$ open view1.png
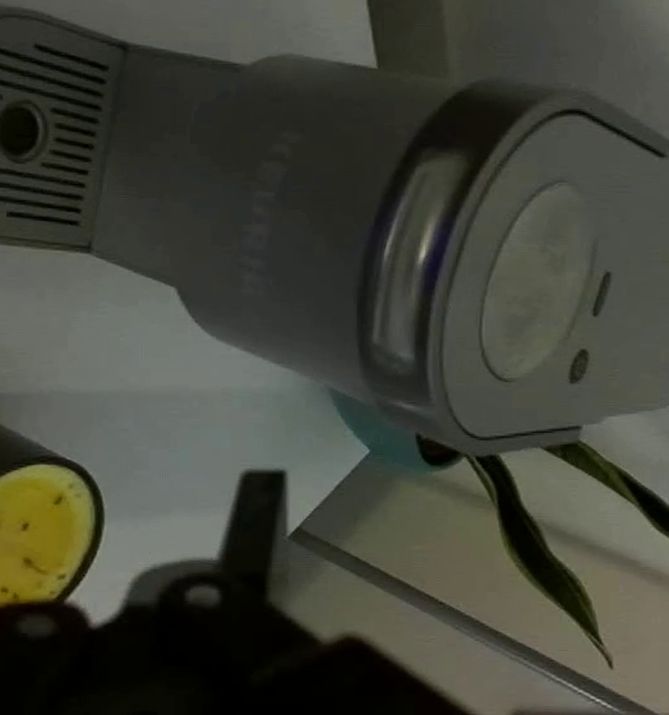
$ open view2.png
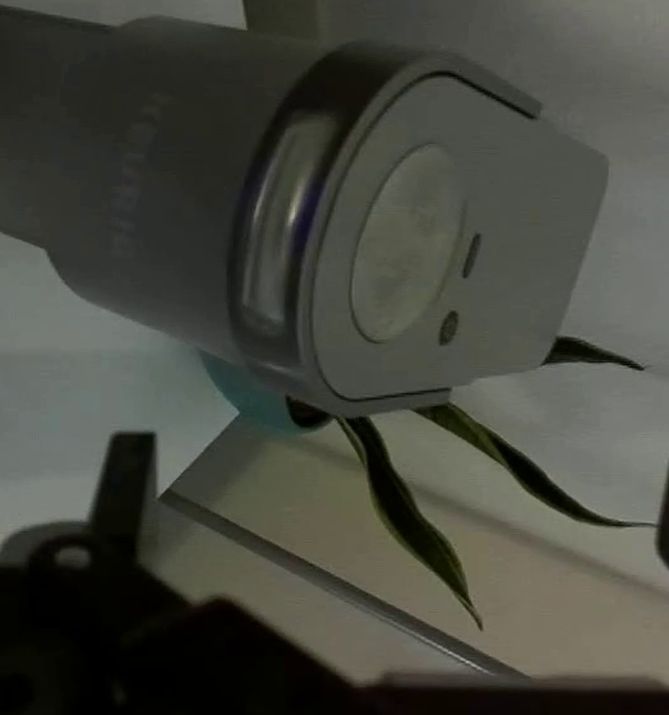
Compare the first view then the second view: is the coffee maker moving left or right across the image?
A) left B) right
A

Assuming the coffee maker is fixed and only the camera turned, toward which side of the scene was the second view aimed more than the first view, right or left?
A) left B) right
B

